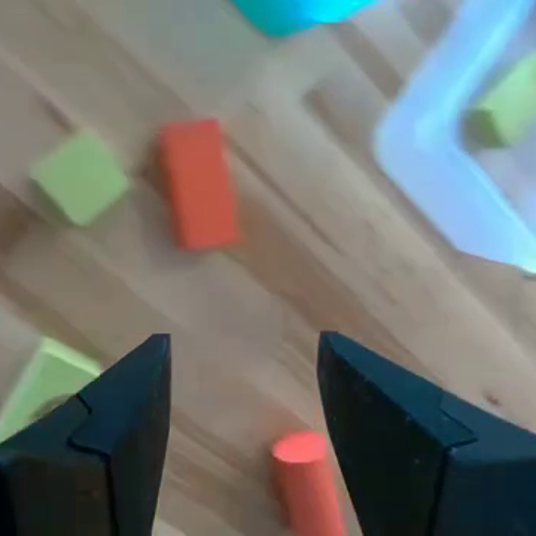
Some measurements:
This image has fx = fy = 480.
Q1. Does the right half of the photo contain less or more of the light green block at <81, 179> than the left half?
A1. less

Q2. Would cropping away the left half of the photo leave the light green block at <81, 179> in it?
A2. no

